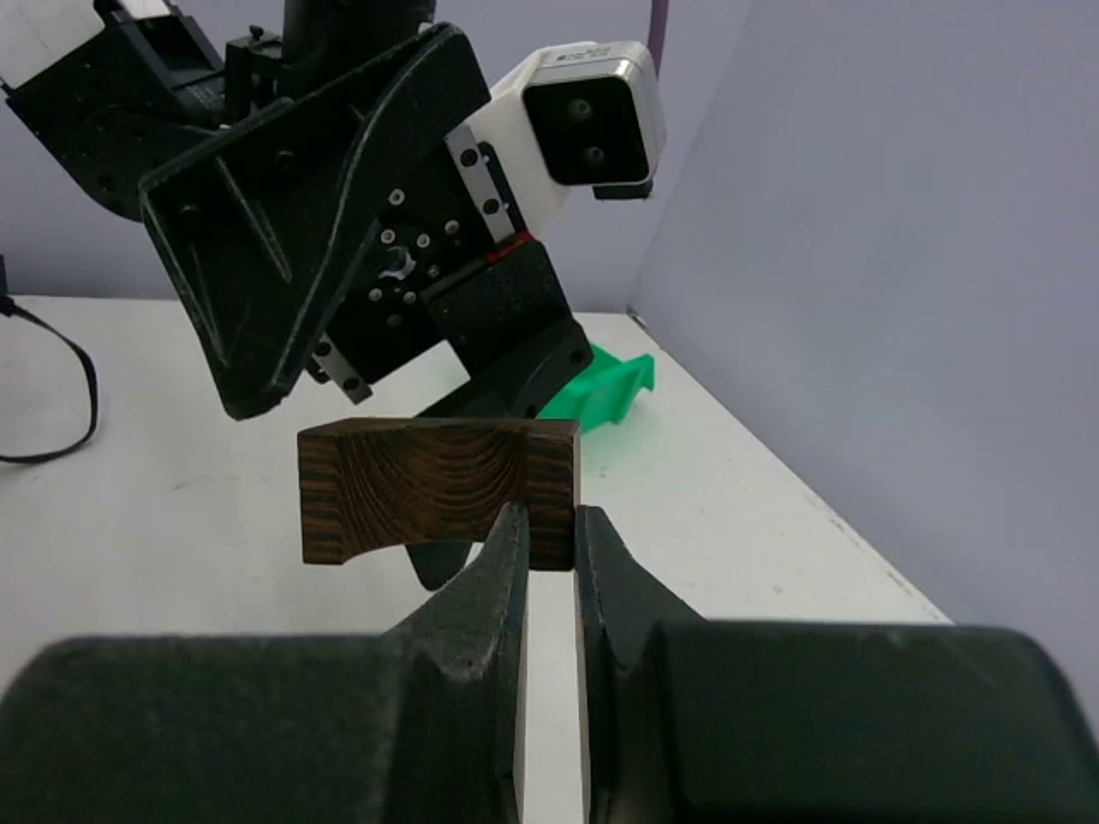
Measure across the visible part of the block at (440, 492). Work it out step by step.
True size ~ 6.0 cm
Edges: (302, 490), (576, 495)
Apparent size = sqrt((576 - 302)**2 + (495 - 490)**2) = 274 px
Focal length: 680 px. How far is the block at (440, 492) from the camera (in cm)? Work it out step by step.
Depth = focal length * true size / apparent size = 680 * 6.0 / 274 = 14.9 cm
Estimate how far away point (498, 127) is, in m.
0.240
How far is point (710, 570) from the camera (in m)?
0.555
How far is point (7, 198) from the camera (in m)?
0.572
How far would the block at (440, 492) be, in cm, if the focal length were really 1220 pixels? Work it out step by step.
Depth = focal length * true size / apparent size = 1220 * 6.0 / 274 = 26.7 cm
